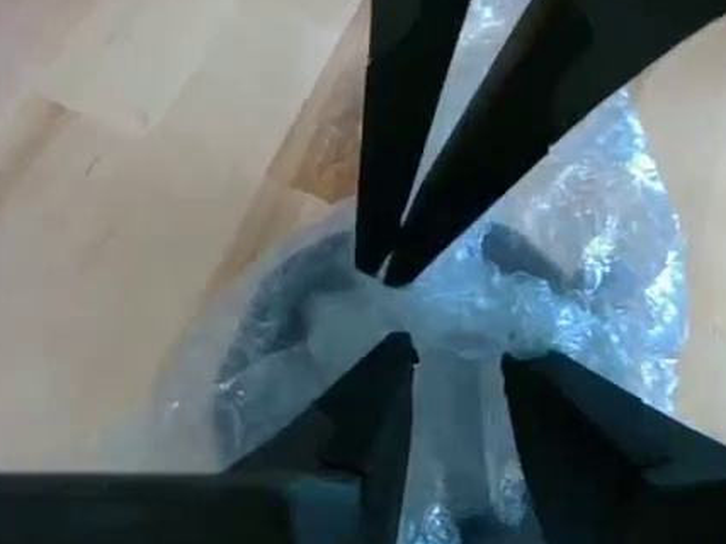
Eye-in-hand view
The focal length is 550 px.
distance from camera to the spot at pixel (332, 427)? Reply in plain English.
The spot at pixel (332, 427) sits about 0.067 m away.
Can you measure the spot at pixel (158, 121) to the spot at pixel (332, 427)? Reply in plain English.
Approximately 0.145 m.
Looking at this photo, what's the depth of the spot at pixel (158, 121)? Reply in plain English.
0.182 m or so.
